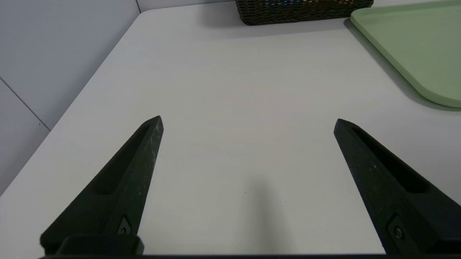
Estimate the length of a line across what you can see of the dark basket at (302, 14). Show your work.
True span ~ 20.4 cm
Edge pixels: (238, 12), (351, 12)
Span in pixels = 351 - 238 = 113 px
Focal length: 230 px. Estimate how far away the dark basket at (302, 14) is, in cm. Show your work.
Depth = focal length * true span / span in pixels = 230 * 20.4 / 113 = 41.5 cm
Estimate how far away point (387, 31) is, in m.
0.364
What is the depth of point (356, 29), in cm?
38.4
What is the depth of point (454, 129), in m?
0.217
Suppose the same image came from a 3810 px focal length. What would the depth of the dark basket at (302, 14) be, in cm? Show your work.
Depth = focal length * true span / span in pixels = 3810 * 20.4 / 113 = 687.8 cm
